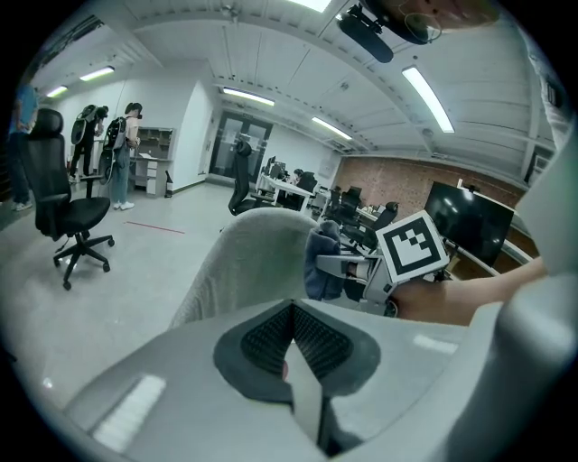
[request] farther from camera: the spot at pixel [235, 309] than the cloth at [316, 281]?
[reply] yes
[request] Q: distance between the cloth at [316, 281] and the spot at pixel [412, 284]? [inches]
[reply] 6.1 in
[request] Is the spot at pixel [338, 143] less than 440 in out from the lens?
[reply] yes
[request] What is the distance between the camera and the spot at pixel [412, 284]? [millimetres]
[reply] 121 mm
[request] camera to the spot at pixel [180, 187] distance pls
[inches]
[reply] 96.1 in
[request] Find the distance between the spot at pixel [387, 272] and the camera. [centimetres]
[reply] 13.1 cm
